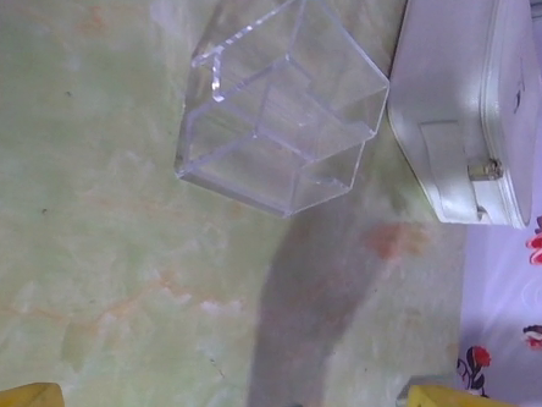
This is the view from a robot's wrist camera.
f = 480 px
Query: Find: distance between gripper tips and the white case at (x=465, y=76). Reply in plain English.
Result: From the end effector fingertips to the white case at (x=465, y=76) it is 15.7 inches.
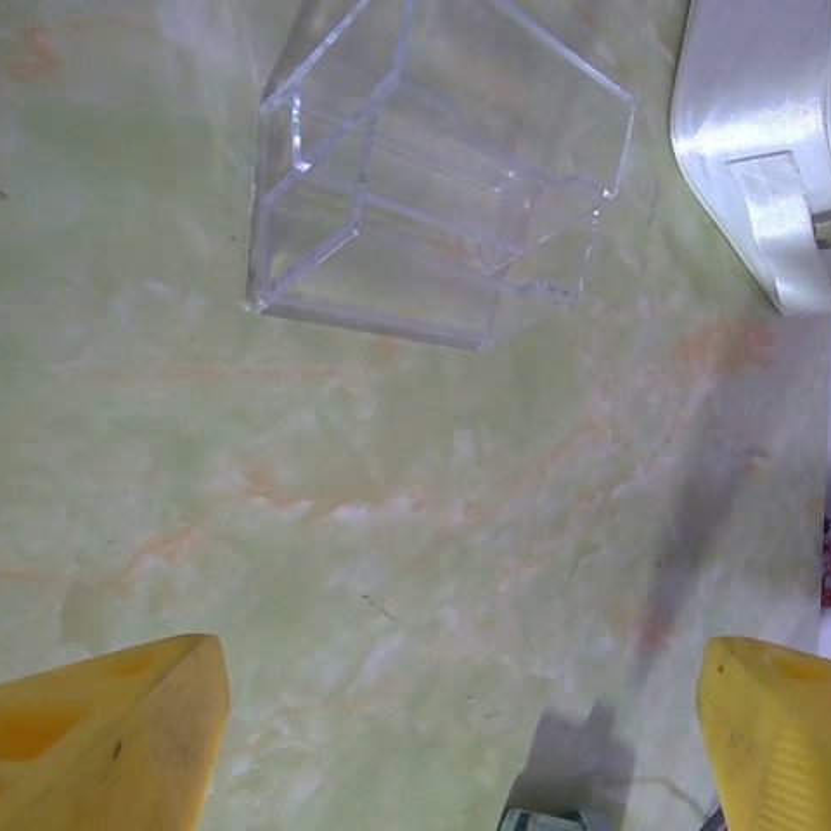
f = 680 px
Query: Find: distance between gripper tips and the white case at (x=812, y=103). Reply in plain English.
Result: From the end effector fingertips to the white case at (x=812, y=103) it is 13.6 inches.
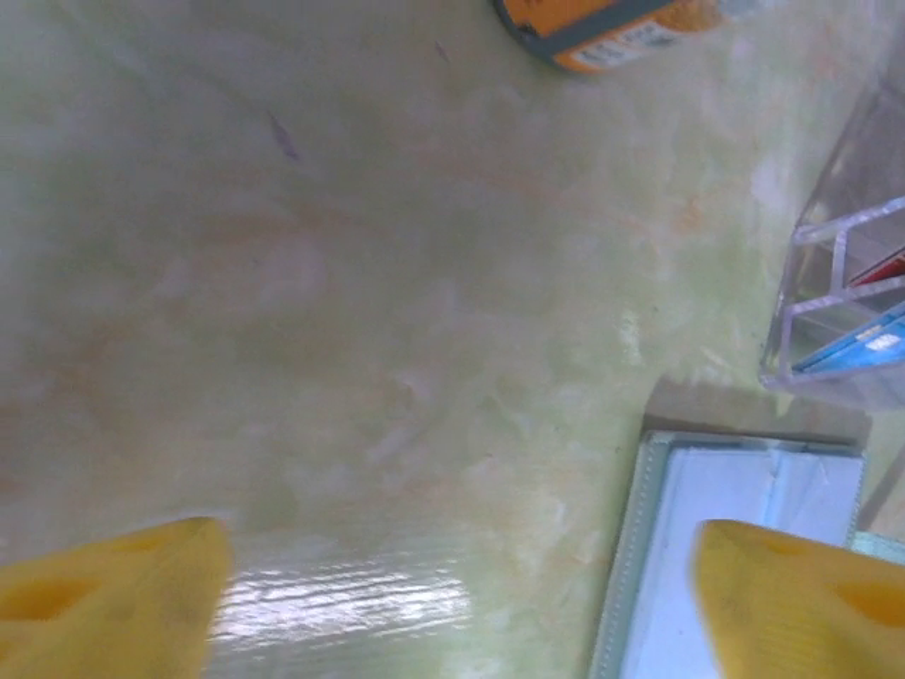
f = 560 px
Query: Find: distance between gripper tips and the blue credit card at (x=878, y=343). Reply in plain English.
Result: From the end effector fingertips to the blue credit card at (x=878, y=343) it is 7.4 inches.
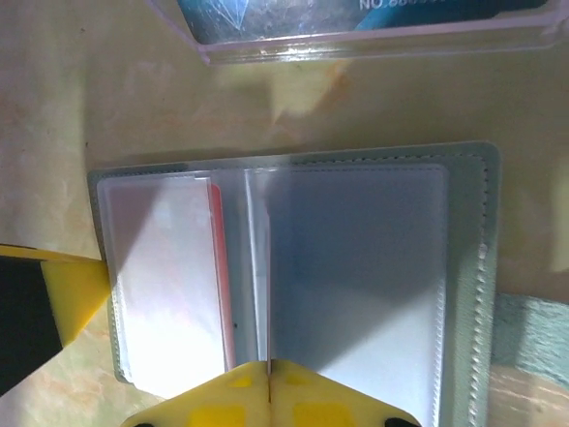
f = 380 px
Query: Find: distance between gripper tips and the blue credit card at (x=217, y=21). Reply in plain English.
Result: From the end effector fingertips to the blue credit card at (x=217, y=21) it is 4.0 inches.
